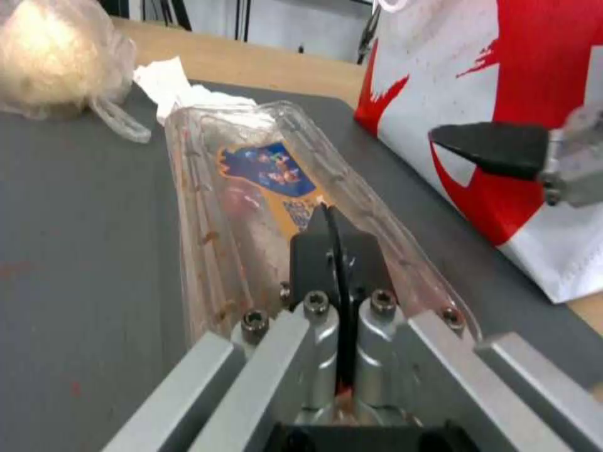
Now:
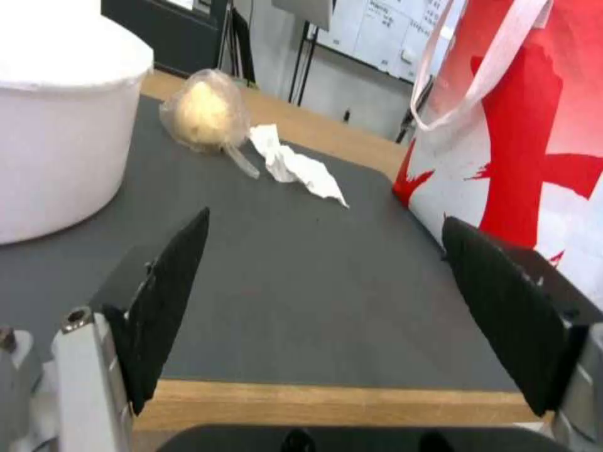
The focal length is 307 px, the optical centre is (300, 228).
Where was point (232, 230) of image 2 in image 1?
[76, 247]
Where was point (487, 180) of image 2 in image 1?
[495, 68]
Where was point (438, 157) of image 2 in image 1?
[414, 54]
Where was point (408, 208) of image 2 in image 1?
[378, 139]
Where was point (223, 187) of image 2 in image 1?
[78, 169]
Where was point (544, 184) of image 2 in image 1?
[593, 49]
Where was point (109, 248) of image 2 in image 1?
out of view
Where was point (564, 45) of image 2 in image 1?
out of view
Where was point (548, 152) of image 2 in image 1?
out of view
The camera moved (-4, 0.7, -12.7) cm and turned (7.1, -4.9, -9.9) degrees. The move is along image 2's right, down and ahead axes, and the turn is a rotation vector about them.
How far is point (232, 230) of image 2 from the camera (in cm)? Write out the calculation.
Same point in image 1: (76, 247)
Lens distortion: small
With the camera's turn undone = (76, 247) rotated by (-7.1, 4.9, 9.9) degrees = (109, 248)
Disparity in x = 109 - 232 = -123 px
Pixels from centre = 109 - 300 = -191 px
Depth = (focal length * move right - pixels from centre * move ahead) / disparity = (307 * (-4) - (-191) * (-12.7)) / (-123) = (-1228 - 2425.7) / (-123) = -3653.7 / (-123) = 29.7 cm
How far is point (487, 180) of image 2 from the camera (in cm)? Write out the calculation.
Same point in image 1: (495, 68)
Lens distortion: small, but non-square pixels can throw off triangulation
Depth by eye ≈ 33.6 cm
